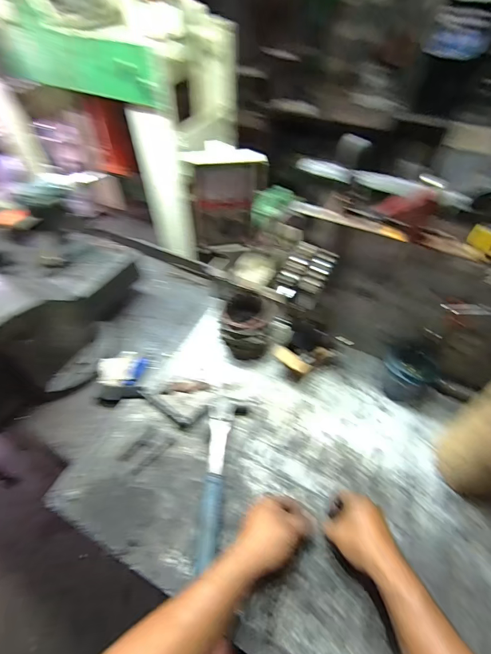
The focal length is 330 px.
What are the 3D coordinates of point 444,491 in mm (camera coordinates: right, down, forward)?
(353, 292, 587)

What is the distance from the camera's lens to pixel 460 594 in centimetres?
49.7

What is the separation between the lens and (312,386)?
0.735 metres

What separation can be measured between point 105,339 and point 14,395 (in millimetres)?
223

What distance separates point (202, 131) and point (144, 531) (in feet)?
3.168

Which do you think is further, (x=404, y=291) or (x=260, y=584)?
(x=404, y=291)

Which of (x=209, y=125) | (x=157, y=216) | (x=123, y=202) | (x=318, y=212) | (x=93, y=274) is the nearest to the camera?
(x=318, y=212)

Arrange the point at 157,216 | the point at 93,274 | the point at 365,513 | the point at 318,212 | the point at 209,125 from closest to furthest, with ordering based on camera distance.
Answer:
the point at 365,513
the point at 318,212
the point at 93,274
the point at 209,125
the point at 157,216

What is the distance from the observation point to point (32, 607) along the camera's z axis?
114.7 cm

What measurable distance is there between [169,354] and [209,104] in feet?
2.477

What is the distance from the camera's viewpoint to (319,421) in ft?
2.267

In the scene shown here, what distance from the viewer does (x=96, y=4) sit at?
94.7 cm

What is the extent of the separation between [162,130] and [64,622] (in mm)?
1578

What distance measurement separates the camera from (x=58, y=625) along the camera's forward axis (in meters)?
1.112

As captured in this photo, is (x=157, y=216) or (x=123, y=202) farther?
(x=123, y=202)

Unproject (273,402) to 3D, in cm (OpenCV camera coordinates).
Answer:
(6.2, 16.4, 72.4)

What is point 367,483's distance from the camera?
23.76 inches

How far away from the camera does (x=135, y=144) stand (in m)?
0.923

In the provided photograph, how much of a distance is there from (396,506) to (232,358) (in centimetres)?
43.0

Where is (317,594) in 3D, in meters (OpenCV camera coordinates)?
(0.109, 0.407, 0.503)

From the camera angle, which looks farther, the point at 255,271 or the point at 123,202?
the point at 123,202

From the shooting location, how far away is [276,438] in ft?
2.164

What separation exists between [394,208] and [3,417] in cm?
81.7
